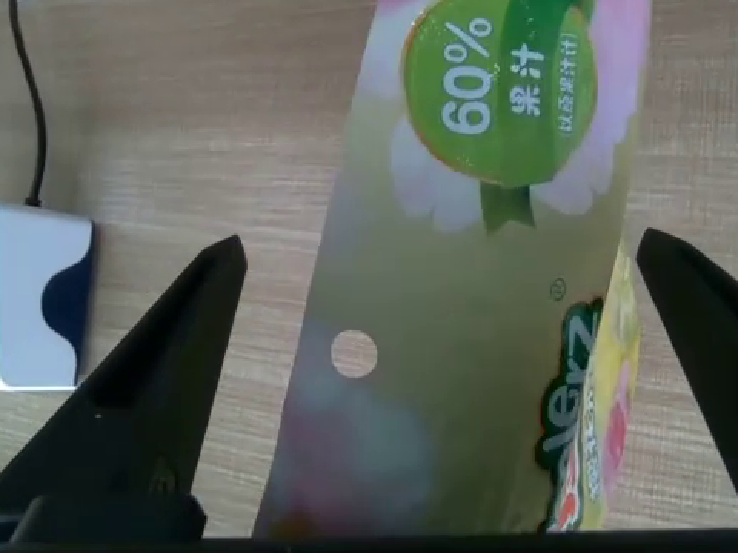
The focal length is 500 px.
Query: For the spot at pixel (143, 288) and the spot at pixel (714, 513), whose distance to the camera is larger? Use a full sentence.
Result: In this photo, of the spot at pixel (143, 288) and the spot at pixel (714, 513), the more distant one is the spot at pixel (143, 288).
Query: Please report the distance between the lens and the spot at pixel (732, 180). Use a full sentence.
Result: Seen from the camera, the spot at pixel (732, 180) lies at a depth of 8.3 inches.
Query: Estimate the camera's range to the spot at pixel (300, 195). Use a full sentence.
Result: Relative to the camera, the spot at pixel (300, 195) sits at a depth of 11.1 inches.
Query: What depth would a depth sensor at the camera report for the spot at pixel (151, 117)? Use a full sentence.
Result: The camera depth at the spot at pixel (151, 117) is 12.7 inches.
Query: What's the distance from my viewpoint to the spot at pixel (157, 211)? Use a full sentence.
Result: Relative to the camera, the spot at pixel (157, 211) sits at a depth of 12.4 inches.
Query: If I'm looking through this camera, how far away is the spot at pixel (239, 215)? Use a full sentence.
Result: The spot at pixel (239, 215) has a depth from the camera of 11.6 inches.
